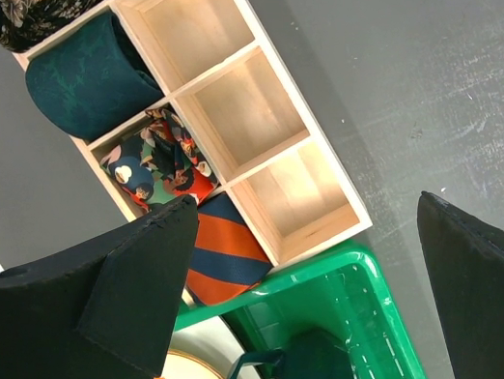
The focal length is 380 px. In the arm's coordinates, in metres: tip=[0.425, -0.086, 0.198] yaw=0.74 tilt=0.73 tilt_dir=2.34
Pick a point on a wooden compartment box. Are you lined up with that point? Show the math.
Wooden compartment box: pixel (241, 106)
Going straight down, the gripper lands at: (313, 148)
Gap right in the picture ≈ -0.060 m
Gap up in the picture ≈ 0.036 m
Picture right, in the arm's axes = (cos(yaw), sin(yaw)) = (cos(0.74), sin(0.74)) = (0.738, 0.674)
Picture up, in the arm's axes = (-sin(yaw), cos(yaw)) = (-0.674, 0.738)
Move = gap right × picture right + gap up × picture up = -0.060 × (0.738, 0.674) + 0.036 × (-0.674, 0.738) = (-0.069, -0.014) m
New position = tip + move = (0.425, -0.086) + (-0.069, -0.014) = (0.356, -0.100) m
Distance to move = √((-0.069)² + (-0.014)²) = 0.070 m
Lined up (within 0.02 m)? 0.070 ≥ 0.02, so no
